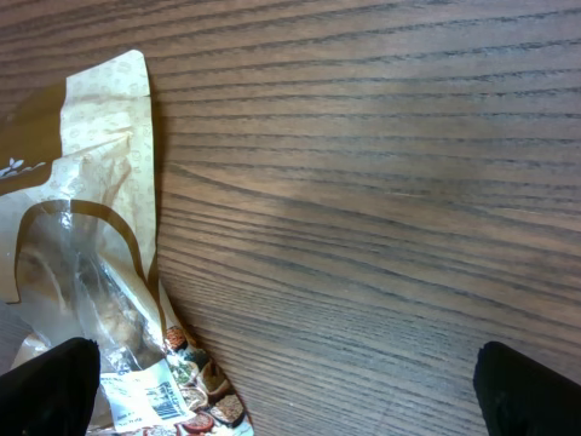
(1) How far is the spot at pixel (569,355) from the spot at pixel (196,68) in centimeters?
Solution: about 20.0 centimetres
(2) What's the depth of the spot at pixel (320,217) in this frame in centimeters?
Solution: about 17.7 centimetres
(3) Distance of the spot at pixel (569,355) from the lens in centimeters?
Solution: about 15.6 centimetres
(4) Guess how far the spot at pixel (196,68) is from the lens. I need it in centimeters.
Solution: about 18.2 centimetres
